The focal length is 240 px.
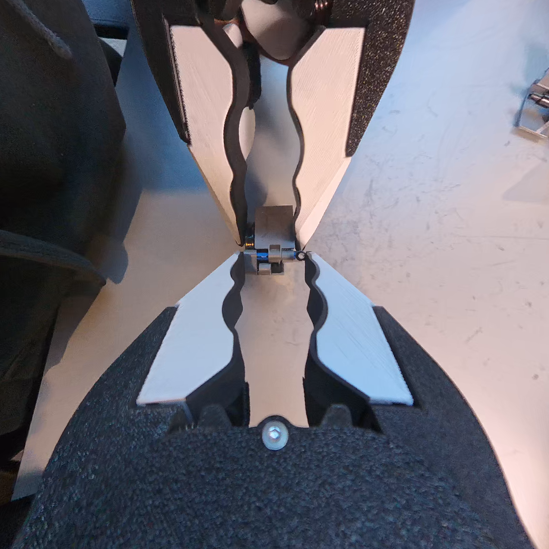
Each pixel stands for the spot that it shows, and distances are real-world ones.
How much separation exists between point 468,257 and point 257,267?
16.6 cm

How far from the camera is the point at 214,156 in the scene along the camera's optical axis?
0.120m

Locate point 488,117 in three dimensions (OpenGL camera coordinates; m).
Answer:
(0.174, 0.126, -0.196)

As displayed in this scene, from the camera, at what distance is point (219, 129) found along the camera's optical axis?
0.112m

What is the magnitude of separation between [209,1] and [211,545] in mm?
146

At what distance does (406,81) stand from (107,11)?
1.069 feet

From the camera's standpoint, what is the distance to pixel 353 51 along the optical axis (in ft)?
0.280

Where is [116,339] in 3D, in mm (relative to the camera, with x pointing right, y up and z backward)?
(-117, -49, -181)

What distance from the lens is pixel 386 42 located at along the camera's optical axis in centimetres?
8.2

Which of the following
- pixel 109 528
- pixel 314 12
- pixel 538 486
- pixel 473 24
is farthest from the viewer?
pixel 473 24

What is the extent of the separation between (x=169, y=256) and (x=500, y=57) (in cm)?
31.4

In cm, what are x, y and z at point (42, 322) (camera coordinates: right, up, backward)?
(-14.8, -3.1, -15.6)

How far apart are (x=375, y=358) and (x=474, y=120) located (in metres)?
0.234

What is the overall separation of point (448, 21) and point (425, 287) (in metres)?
0.223

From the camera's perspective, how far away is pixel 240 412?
17.5 cm

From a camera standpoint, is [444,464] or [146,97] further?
[146,97]

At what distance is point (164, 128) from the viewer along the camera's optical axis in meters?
0.195

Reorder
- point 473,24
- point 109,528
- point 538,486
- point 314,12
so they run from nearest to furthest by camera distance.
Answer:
point 109,528
point 314,12
point 538,486
point 473,24

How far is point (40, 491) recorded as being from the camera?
0.155 ft

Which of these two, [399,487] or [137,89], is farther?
[137,89]

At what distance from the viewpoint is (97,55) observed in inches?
5.90

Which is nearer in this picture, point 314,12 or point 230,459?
point 230,459

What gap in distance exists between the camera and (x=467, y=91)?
0.198 meters
